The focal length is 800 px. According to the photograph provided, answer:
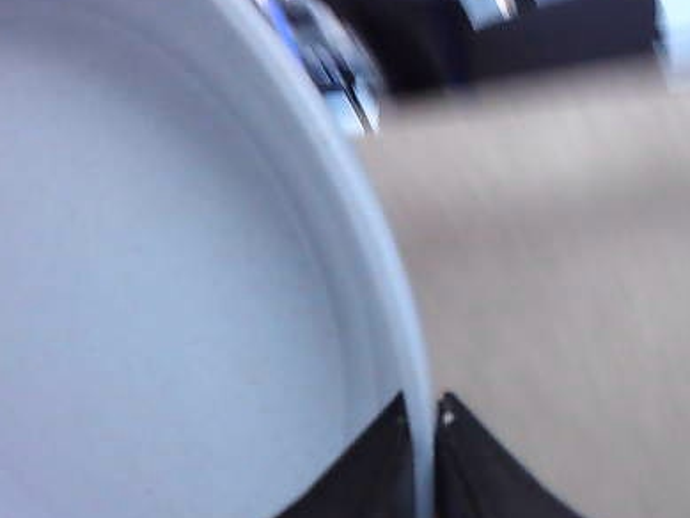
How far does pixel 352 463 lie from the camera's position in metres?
0.104

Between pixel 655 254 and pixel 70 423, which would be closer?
pixel 70 423

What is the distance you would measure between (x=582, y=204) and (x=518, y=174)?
0.075 metres

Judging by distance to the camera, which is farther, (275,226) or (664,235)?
(664,235)

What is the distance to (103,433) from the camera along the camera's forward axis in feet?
0.562

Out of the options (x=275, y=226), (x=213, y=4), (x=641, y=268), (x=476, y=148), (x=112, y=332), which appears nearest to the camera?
(x=213, y=4)

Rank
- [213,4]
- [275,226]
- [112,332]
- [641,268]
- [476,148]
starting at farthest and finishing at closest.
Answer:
[476,148] → [641,268] → [112,332] → [275,226] → [213,4]

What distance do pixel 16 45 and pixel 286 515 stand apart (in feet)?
0.350

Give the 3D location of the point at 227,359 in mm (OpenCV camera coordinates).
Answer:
(-22, 19, 155)

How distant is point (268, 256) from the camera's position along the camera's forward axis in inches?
5.72

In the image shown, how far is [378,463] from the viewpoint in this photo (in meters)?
0.104

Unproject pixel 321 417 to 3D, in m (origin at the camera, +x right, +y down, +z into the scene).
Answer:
(-0.004, 0.029, 0.148)

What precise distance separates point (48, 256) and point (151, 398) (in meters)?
0.035

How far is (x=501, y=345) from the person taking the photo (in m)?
0.545

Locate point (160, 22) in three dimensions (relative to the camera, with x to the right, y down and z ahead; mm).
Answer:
(-30, -39, 135)

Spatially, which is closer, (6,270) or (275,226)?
(275,226)

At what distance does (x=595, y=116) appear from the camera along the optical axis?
0.707m

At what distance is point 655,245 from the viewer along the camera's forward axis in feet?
1.861

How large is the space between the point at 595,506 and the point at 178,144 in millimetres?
366

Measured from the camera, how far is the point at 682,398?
465 millimetres

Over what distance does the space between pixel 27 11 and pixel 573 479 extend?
392mm

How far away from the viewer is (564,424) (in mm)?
480
